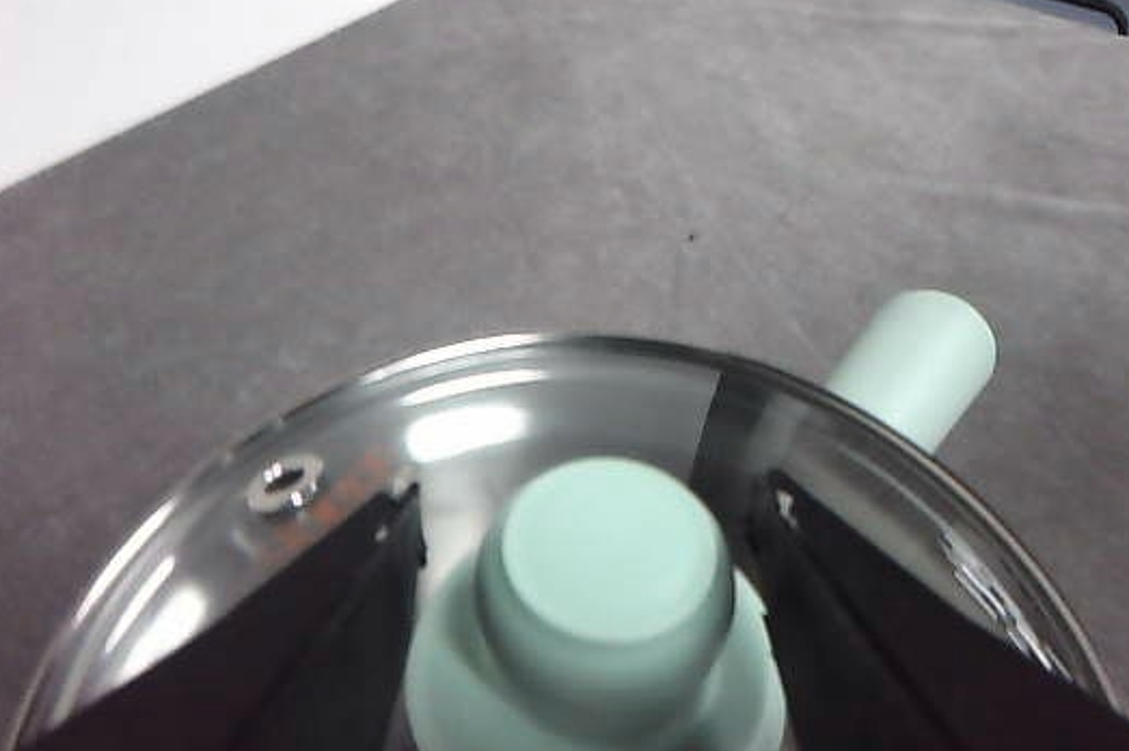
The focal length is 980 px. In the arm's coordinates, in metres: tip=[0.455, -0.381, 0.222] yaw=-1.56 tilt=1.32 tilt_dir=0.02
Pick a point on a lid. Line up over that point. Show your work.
Lid: at (469, 419)
Spot straight below the gripper: (595, 506)
Gap right in the picture ≈ -0.025 m
Gap up in the picture ≈ 0.056 m
Picture right, in the arm's axes = (cos(yaw), sin(yaw)) = (cos(-1.56), sin(-1.56)) = (0.011, -1.000)
Picture up, in the arm's axes = (-sin(yaw), cos(yaw)) = (1.000, 0.011)
Move = gap right × picture right + gap up × picture up = -0.025 × (0.011, -1.000) + 0.056 × (1.000, 0.011) = (0.056, 0.026) m
Target = tip + move = (0.455, -0.381) + (0.056, 0.026) = (0.511, -0.355) m
Distance to move = √(0.056² + 0.026²) = 0.062 m
Lined up before the move (within 0.02 m)? 0.062 ≥ 0.02, so no
